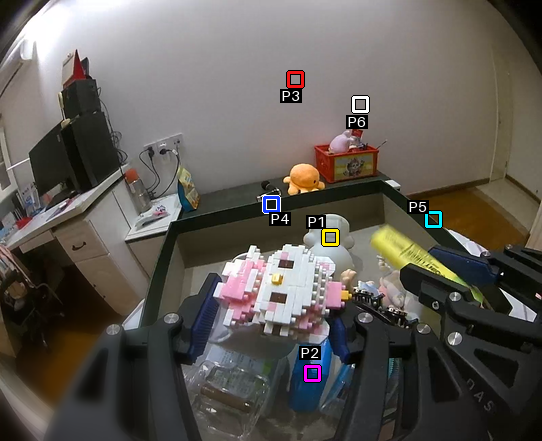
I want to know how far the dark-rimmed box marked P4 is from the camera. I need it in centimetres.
Somewhere near 24.1 cm.
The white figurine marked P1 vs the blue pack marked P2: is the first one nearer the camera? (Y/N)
N
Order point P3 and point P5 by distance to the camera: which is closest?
point P5
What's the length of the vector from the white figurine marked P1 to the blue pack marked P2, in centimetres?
Around 11.7 cm.
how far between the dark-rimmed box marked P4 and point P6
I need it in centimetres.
122.3 cm or so.
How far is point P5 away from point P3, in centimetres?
About 110.2 cm, straight-line.
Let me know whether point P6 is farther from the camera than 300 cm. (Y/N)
N
